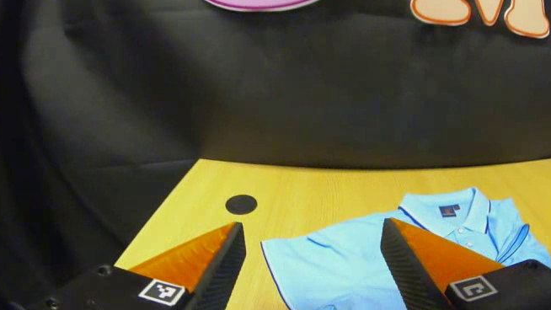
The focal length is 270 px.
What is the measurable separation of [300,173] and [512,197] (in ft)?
1.38

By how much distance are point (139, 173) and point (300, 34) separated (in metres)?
0.46

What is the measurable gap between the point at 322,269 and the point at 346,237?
6.7 centimetres

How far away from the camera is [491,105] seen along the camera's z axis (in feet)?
1.22

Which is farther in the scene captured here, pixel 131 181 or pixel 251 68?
pixel 131 181

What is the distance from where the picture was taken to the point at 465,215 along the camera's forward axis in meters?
0.36

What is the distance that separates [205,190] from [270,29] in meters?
0.32

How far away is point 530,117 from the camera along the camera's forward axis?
36.8 centimetres

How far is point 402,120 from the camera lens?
0.43m

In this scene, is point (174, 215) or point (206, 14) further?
point (174, 215)

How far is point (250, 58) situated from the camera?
1.305 feet

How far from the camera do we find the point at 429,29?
1.047 feet

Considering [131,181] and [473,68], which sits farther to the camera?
[131,181]

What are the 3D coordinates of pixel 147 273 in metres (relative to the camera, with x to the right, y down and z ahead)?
(-0.056, 0.060, 0.096)

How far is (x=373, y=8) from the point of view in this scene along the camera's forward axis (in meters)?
0.32

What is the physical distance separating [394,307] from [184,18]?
540mm

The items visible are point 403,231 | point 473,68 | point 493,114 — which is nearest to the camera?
point 403,231

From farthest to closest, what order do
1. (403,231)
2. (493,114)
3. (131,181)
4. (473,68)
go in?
(131,181)
(493,114)
(473,68)
(403,231)

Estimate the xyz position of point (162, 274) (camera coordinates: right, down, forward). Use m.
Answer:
(-0.049, 0.059, 0.098)

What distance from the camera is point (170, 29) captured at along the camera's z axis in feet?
1.24

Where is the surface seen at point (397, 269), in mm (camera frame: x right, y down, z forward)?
(57, 68, 115)

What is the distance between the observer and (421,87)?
382 mm

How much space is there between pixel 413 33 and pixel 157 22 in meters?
0.42
